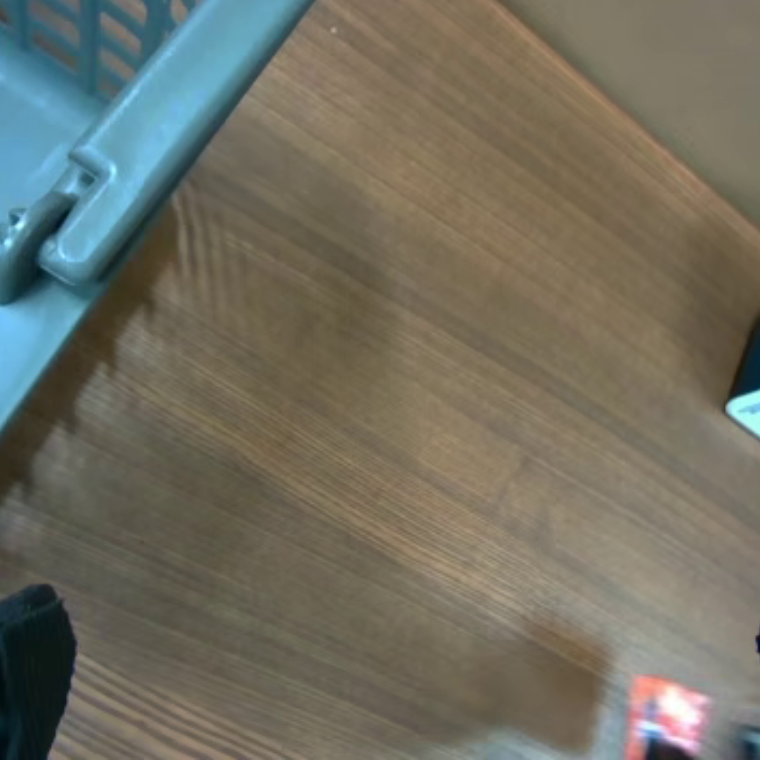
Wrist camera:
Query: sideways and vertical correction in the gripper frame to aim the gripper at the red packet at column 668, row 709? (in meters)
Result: You'd move 0.161 meters right and 0.321 meters down.
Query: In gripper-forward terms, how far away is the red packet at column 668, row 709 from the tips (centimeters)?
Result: 23.9 centimeters.
